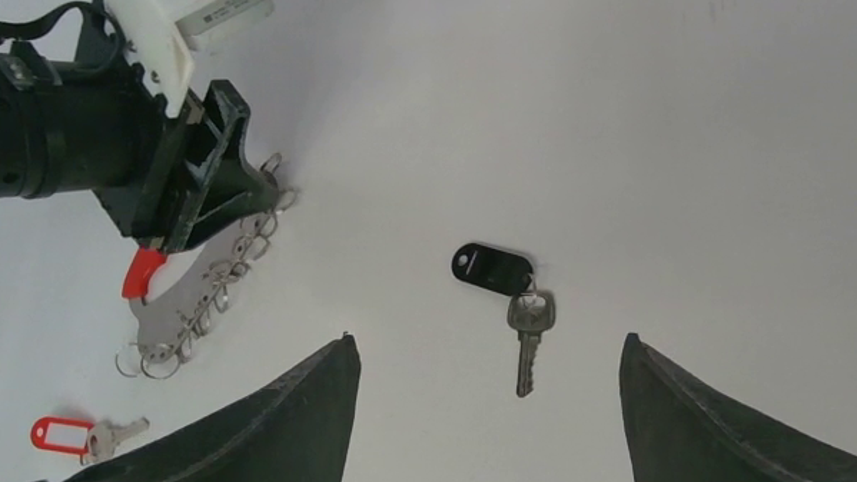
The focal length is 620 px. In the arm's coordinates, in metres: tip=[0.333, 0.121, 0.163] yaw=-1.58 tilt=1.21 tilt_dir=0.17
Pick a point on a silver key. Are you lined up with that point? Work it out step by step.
Silver key: at (531, 306)
Spot straight below the gripper: (626, 408)
Error right in the image ≈ -0.043 m
Error up in the image ≈ 0.052 m
Image right, in the arm's axes = (cos(yaw), sin(yaw)) = (cos(-1.58), sin(-1.58)) = (-0.009, -1.000)
Image up, in the arm's axes = (-sin(yaw), cos(yaw)) = (1.000, -0.009)
Move = error right · image right + error up · image up = -0.043 · (-0.009, -1.000) + 0.052 · (1.000, -0.009) = (0.052, 0.043) m
Target = tip + move = (0.333, 0.121) + (0.052, 0.043) = (0.385, 0.164) m
Length of the move = √(0.052² + 0.043²) = 0.067 m
Lined up (within 0.02 m)? 0.067 ≥ 0.02, so no
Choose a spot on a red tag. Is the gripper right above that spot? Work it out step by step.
Red tag: at (60, 435)
Spot straight below the gripper: (626, 408)
Error right in the image ≈ -0.383 m
Error up in the image ≈ -0.008 m
Image right, in the arm's axes = (cos(yaw), sin(yaw)) = (cos(-1.58), sin(-1.58)) = (-0.009, -1.000)
Image up, in the arm's axes = (-sin(yaw), cos(yaw)) = (1.000, -0.009)
Move = error right · image right + error up · image up = -0.383 · (-0.009, -1.000) + (-0.008) · (1.000, -0.009) = (-0.005, 0.383) m
Target = tip + move = (0.333, 0.121) + (-0.005, 0.383) = (0.328, 0.504) m
Length of the move = √((-0.005)² + 0.383²) = 0.383 m
Lined up (within 0.02 m)? 0.383 ≥ 0.02, so no
